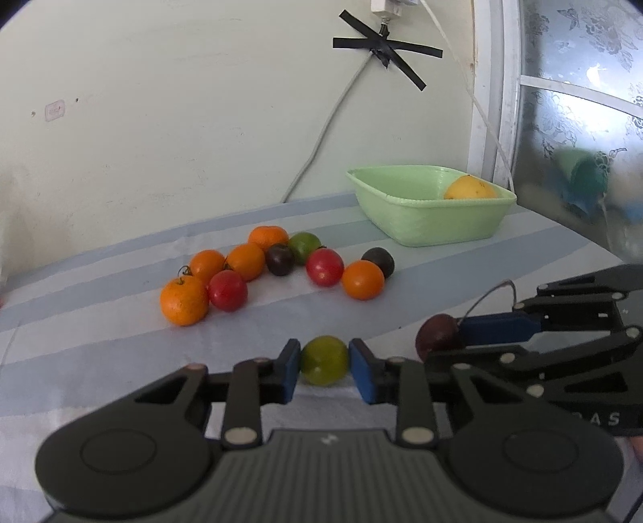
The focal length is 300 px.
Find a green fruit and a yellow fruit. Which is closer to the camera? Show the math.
Green fruit: at (324, 361), depth ≈ 13.9 cm
Yellow fruit: at (468, 188), depth ≈ 28.4 cm
Comparison: 13.9 < 28.4
Answer: green fruit
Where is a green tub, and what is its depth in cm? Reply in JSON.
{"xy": [432, 213], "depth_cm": 25.8}
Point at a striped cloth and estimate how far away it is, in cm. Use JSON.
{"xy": [101, 342], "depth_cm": 17.4}
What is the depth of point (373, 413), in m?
0.14
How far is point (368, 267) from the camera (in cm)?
21.3
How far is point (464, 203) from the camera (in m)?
0.25
